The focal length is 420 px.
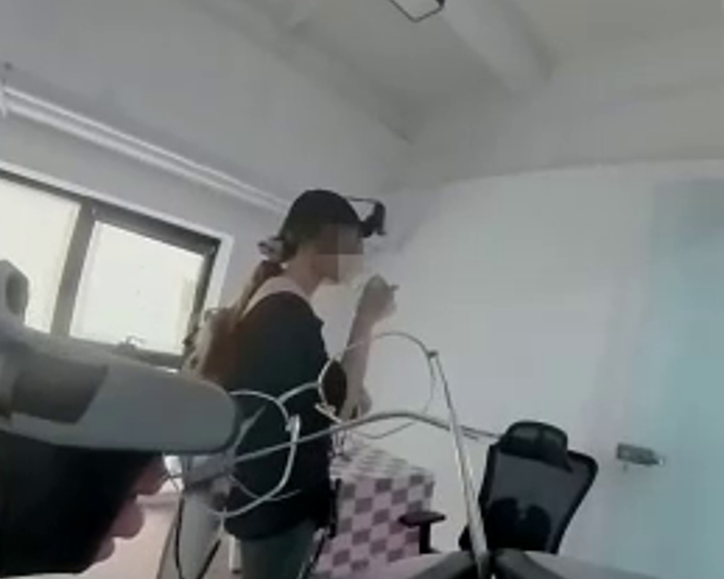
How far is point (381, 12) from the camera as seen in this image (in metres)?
2.700

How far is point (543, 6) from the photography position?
2.241m

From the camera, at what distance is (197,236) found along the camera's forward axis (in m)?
3.042

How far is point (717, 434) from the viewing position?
4.116ft

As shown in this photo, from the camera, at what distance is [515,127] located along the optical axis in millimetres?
2697

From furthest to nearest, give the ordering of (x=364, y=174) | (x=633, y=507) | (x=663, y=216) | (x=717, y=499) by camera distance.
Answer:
(x=364, y=174) → (x=663, y=216) → (x=633, y=507) → (x=717, y=499)

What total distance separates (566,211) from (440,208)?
98.6cm

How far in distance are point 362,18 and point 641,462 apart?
10.551 feet

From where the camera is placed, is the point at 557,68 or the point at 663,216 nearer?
the point at 663,216

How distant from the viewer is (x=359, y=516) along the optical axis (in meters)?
1.608

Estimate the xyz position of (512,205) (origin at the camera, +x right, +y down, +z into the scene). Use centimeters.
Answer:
(89.8, -53.7, 248.1)

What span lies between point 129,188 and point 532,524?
3017mm

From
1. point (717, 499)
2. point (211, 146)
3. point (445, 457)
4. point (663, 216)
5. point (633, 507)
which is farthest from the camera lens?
point (211, 146)

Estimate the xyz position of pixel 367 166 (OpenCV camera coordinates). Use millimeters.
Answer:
(23, -1002, 3508)

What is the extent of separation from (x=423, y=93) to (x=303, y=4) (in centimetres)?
112.6

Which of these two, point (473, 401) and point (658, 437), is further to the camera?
point (473, 401)

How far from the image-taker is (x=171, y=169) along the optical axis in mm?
2784

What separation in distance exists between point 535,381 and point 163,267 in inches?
99.74

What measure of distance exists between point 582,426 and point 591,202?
121.4cm

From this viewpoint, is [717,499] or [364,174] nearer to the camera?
[717,499]

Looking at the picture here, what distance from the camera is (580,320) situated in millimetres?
1921

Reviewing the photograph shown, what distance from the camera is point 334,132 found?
11.008 ft

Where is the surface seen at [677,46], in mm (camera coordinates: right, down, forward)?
(1757, -1569, 1933)
